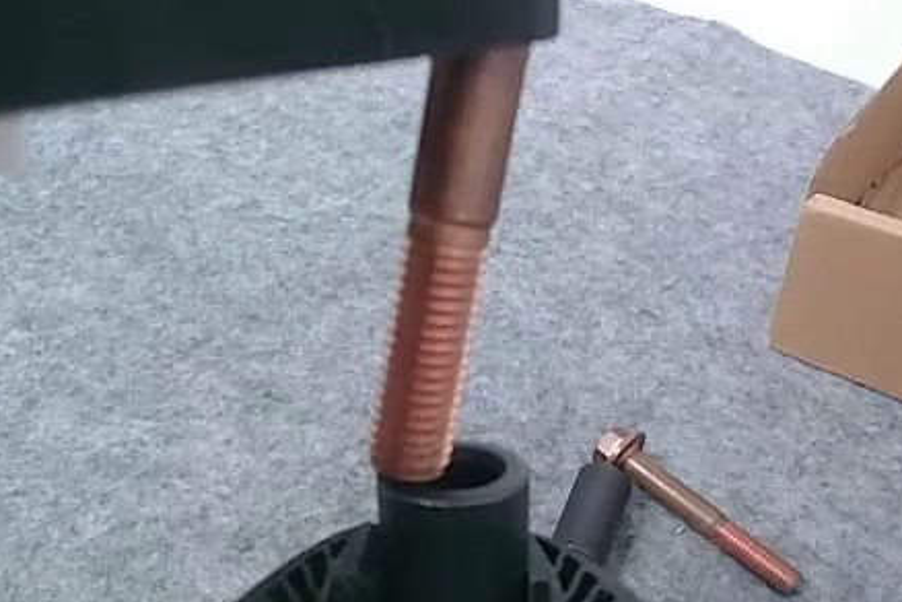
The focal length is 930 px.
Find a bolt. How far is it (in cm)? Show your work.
Position in the image: (620, 446)
Edge pixels: (604, 435), (803, 582)
Apparent size = sqrt((803 - 604)^2 + (582 - 435)^2) = 247 px
Actual size: about 7.5 cm
Depth = focal length * actual size / apparent size = 930 * 7.5 / 247 = 28.2 cm
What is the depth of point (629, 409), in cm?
33.4
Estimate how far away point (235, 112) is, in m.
0.475
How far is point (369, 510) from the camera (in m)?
0.303
